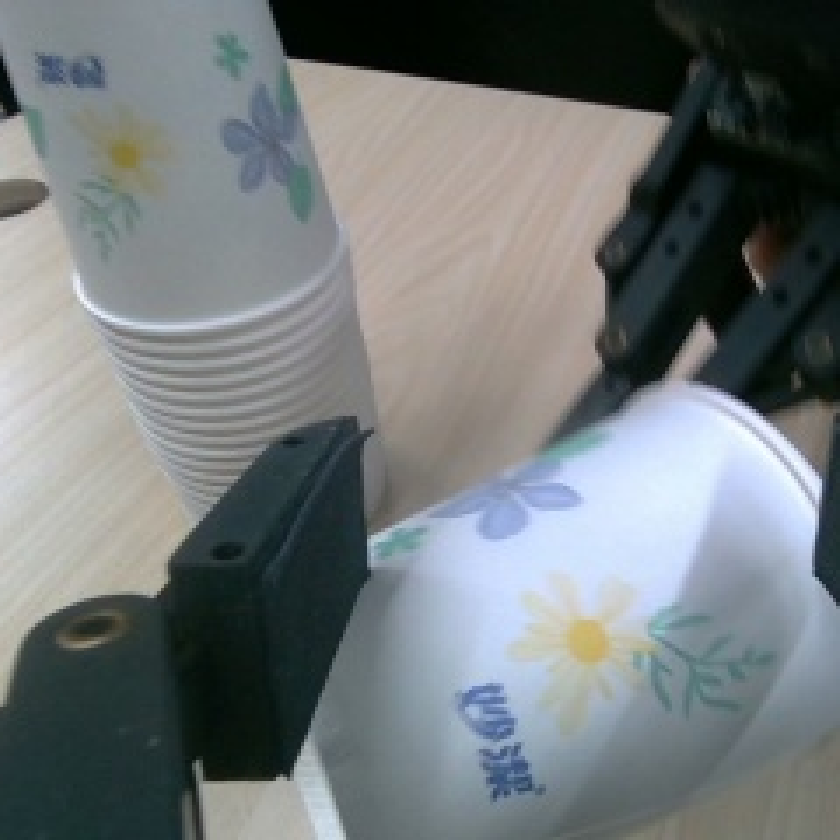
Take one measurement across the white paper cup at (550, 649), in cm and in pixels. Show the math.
Real span ~ 6.5 cm
Edge pixels: (320, 755), (814, 530)
Span in the image = sqrt((814 - 320)**2 + (755 - 530)**2) = 543 px
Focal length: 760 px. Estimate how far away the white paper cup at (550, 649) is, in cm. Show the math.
Distance from the camera = focal length * real span / span in the image = 760 * 6.5 / 543 = 9.1 cm
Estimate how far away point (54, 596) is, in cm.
24.7
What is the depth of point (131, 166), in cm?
16.1
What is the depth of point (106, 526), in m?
0.267
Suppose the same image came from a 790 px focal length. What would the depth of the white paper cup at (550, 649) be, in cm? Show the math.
Distance from the camera = focal length * real span / span in the image = 790 * 6.5 / 543 = 9.5 cm
